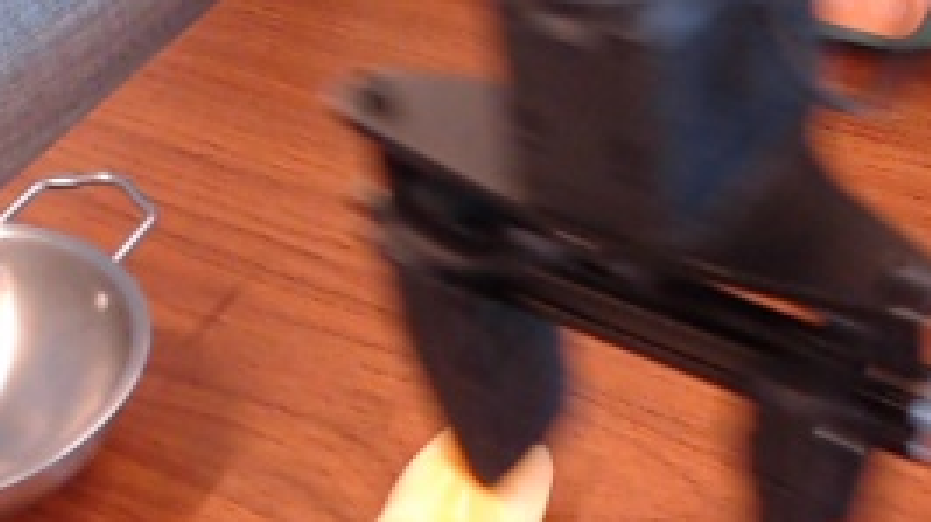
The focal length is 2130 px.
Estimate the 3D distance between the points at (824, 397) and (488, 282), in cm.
6.4
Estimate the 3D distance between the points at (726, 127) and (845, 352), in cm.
3.4
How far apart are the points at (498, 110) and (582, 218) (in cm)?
3.1
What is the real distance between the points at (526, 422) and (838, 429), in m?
0.077
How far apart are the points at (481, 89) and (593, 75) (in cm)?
4.9
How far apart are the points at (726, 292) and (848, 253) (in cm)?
2.9
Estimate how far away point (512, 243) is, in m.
0.323
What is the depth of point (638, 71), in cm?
27.1
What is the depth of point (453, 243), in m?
0.322
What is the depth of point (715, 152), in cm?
28.8
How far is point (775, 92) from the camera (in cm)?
29.7
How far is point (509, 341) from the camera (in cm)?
33.9
